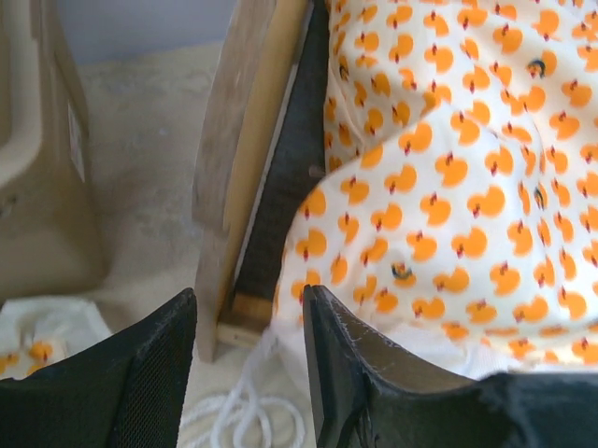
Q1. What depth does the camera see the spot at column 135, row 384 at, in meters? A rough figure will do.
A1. Depth: 0.07m.

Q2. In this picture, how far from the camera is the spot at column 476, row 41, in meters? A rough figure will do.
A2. The spot at column 476, row 41 sits about 0.24m away.

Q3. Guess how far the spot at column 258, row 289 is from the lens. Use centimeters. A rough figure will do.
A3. That's 24cm.

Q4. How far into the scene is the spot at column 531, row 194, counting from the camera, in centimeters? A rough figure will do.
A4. It's roughly 21cm from the lens.

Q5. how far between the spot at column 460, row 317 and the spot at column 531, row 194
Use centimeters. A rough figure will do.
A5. approx 7cm

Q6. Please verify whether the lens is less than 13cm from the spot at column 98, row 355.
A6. Yes

